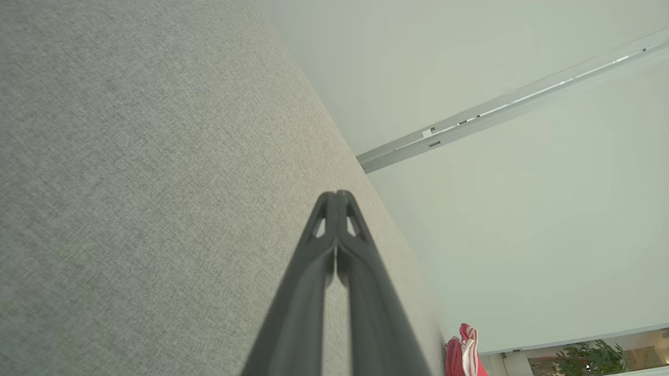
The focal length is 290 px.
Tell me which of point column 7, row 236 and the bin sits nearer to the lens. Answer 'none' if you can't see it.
none
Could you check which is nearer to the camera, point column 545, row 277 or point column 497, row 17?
point column 497, row 17
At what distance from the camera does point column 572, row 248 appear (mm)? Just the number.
996
